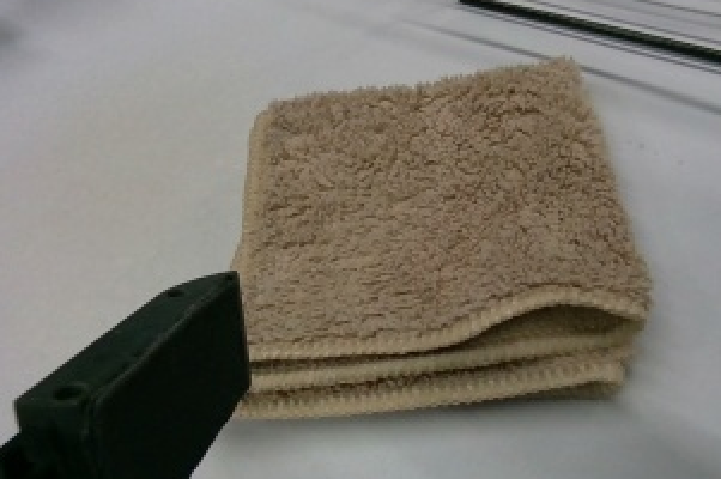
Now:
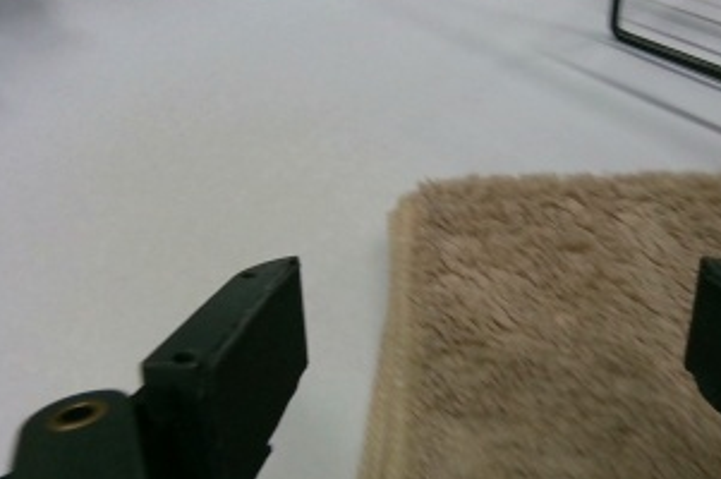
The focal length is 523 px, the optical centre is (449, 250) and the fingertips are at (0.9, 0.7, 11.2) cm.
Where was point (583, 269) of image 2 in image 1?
[382, 140]
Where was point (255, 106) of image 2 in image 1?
[178, 86]
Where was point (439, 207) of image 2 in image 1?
[283, 115]
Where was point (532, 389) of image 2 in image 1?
[335, 220]
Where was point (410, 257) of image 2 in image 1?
[260, 149]
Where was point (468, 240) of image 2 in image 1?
[305, 135]
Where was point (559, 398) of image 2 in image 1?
[352, 223]
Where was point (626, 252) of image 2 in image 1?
[420, 129]
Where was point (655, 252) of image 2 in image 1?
[442, 128]
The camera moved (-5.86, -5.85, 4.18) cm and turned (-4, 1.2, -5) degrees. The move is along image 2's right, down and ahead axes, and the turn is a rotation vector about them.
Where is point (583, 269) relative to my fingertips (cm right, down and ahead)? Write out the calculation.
In image 1: (382, 140)
Lens distortion: small
Corrected for the turn = (382, 140) rotated by (4, -1.2, 5) degrees = (381, 95)
Parallax in x = 381 - 583 = -202 px
Pixels from centre = 381 - 449 = -68 px
Depth = (focal length · move right - pixels from centre · move ahead) / parallax = (523 · (-5.86) - (-68) · 4.18) / (-202) = (-3064.78 - (-284.24)) / (-202) = -2780.54 / (-202) = 13.8 cm
Right of the camera = (x - centre x) · depth / focal length = (583 - 449) · 13.8 / 523 = 3.5 cm
Down from the camera = (y - centre y) · depth / focal length = (269 - 250) · 13.8 / 523 = 0.5 cm
From the fingertips = (right, down, depth) - fingertips = (3.5, 0.5, 13.8) - (0.9, 0.7, 11.2) = (2.6, -0.2, 2.6) cm
Between the fingers? no
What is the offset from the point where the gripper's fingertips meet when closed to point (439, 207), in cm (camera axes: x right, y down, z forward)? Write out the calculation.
In image 1: (283, 115)
Lens distortion: small
Corrected for the turn = (283, 115) rotated by (4, -1.2, 5) degrees = (281, 59)
Parallax in x = 281 - 439 = -158 px
Pixels from centre = 281 - 449 = -168 px
Depth = (focal length · move right - pixels from centre · move ahead) / parallax = (523 · (-5.86) - (-168) · 4.18) / (-158) = (-3064.78 - (-702.24)) / (-158) = -2362.54 / (-158) = 15.0 cm
Right of the camera = (x - centre x) · depth / focal length = (439 - 449) · 15.0 / 523 = -0.3 cm
Down from the camera = (y - centre y) · depth / focal length = (207 - 250) · 15.0 / 523 = -1.2 cm
From the fingertips = (right, down, depth) - fingertips = (-0.3, -1.2, 15.0) - (0.9, 0.7, 11.2) = (-1.2, -1.9, 3.8) cm
Between the fingers? no
